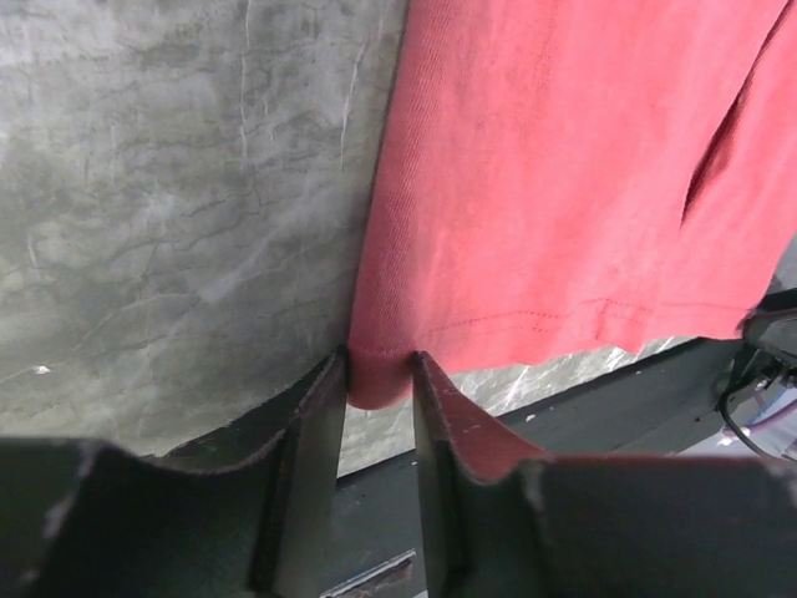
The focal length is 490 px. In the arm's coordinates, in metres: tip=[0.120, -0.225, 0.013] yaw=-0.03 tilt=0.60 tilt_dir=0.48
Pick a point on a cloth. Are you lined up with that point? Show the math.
Cloth: at (588, 171)
Spot straight below the gripper: (377, 360)
Offset right in the picture ≈ 0.077 m
Offset up in the picture ≈ 0.046 m
Picture right, in the arm's axes = (cos(yaw), sin(yaw)) = (cos(-0.03), sin(-0.03)) = (1.000, -0.030)
Picture up, in the arm's axes = (-sin(yaw), cos(yaw)) = (0.030, 1.000)
Move = offset right × picture right + offset up × picture up = 0.077 × (1.000, -0.030) + 0.046 × (0.030, 1.000) = (0.078, 0.044) m
Target = tip + move = (0.120, -0.225) + (0.078, 0.044) = (0.198, -0.181) m
Distance to move = √(0.078² + 0.044²) = 0.090 m
Lined up (within 0.02 m)? 0.090 ≥ 0.02, so no
